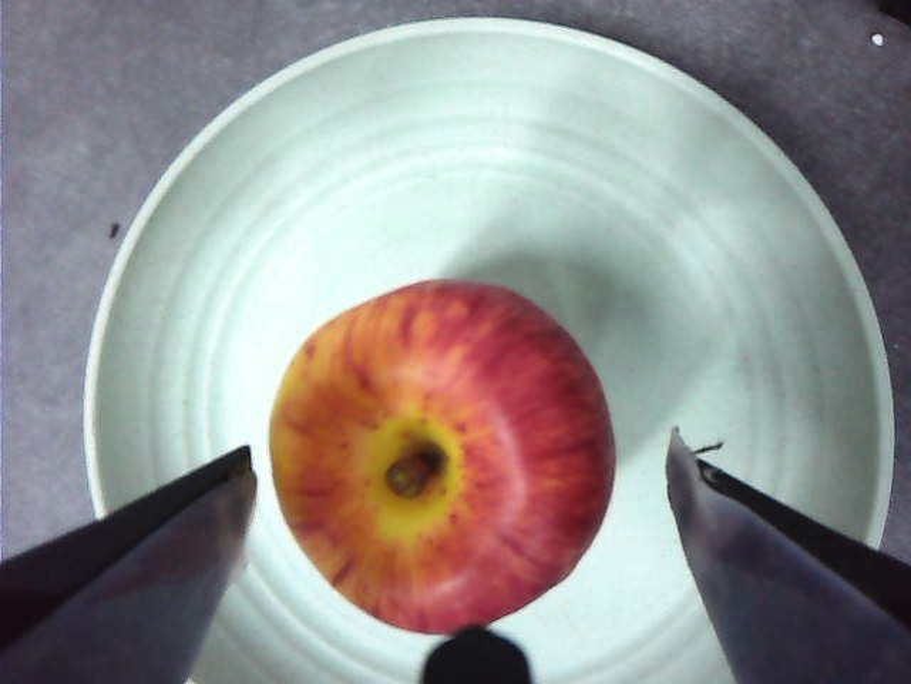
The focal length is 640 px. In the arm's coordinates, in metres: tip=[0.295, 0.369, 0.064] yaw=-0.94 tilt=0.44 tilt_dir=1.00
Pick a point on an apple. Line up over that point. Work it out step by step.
Apple: at (441, 456)
Going straight down, the gripper lands at: (466, 464)
Offset right in the picture ≈ -0.003 m
Offset up in the picture ≈ 0.002 m
Picture right, in the arm's axes = (cos(yaw), sin(yaw)) = (cos(-0.94), sin(-0.94)) = (0.590, -0.808)
Picture up, in the arm's axes = (-sin(yaw), cos(yaw)) = (0.808, 0.590)
Move = offset right · picture right + offset up · picture up = -0.003 · (0.590, -0.808) + 0.002 · (0.808, 0.590) = (0.000, 0.004) m
New position = tip + move = (0.295, 0.369) + (0.000, 0.004) = (0.295, 0.373) m
Length of the move = √(0.000² + 0.004²) = 0.004 m
Lined up to begin with (within 0.02 m)? 0.004 < 0.02, so yes
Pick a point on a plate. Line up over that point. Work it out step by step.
Plate: at (682, 227)
Going straight down, the gripper lands at: (466, 464)
Offset right in the picture ≈ 0.052 m
Offset up in the picture ≈ 0.059 m
Picture right, in the arm's axes = (cos(yaw), sin(yaw)) = (cos(-0.94), sin(-0.94)) = (0.590, -0.808)
Picture up, in the arm's axes = (-sin(yaw), cos(yaw)) = (0.808, 0.590)
Move = offset right · picture right + offset up · picture up = 0.052 · (0.590, -0.808) + 0.059 · (0.808, 0.590) = (0.078, -0.007) m
New position = tip + move = (0.295, 0.369) + (0.078, -0.007) = (0.373, 0.362) m
Length of the move = √(0.078² + (-0.007)²) = 0.078 m
Lined up to begin with (within 0.02 m)? 0.078 ≥ 0.02, so no
